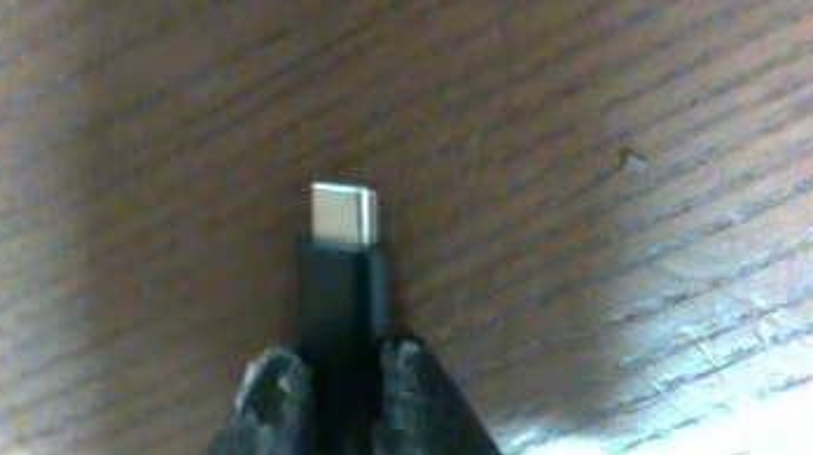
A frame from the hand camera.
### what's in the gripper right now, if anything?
It's holding a black plug with a flat metal tip, which looks like a USB-C connector.

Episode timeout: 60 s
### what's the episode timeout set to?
The episode timeout is 60 s.

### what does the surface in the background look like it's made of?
Brown wood or wood-grain laminate

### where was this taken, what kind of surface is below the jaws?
A brown tabletop with dark grain lines

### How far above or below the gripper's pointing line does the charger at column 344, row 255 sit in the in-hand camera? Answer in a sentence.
Aligning the fingers with the charger at column 344, row 255, as seen in the wrist camera, takes a vertical move of 1.8 centimetres up.

